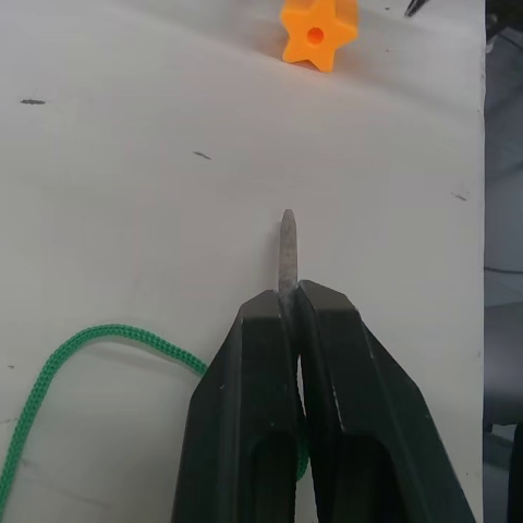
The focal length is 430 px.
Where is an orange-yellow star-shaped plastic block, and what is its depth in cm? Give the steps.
Location: (319, 26)
Edges: (289, 35), (356, 35)
Span in the image = 356 - 289 = 67 px
Physical span ≈ 2.9 cm
Depth = focal length × physical span / span in the image = 430 × 2.9 / 67 = 18.6 cm
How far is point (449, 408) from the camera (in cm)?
11.3
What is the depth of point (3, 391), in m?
0.097
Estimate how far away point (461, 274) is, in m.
0.142
